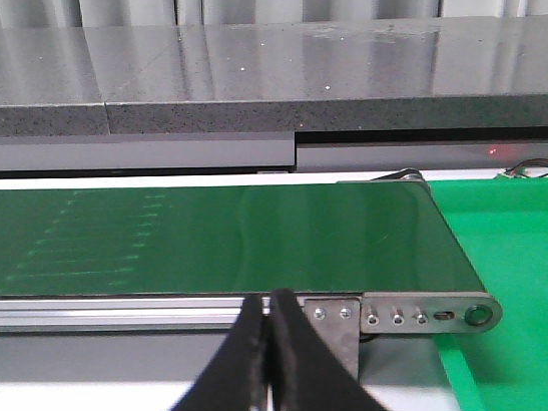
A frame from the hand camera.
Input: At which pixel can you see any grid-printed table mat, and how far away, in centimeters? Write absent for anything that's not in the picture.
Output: absent
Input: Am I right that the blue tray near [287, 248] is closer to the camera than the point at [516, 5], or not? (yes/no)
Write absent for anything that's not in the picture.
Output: absent
